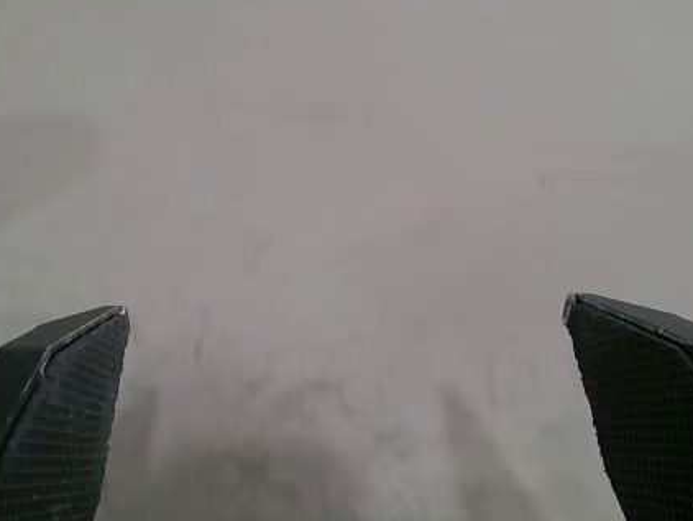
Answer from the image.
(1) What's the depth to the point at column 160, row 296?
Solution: About 0.188m
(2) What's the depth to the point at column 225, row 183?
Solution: About 0.240m
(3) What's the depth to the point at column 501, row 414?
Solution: About 0.162m
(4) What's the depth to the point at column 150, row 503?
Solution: About 0.136m
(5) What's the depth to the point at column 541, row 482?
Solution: About 0.148m
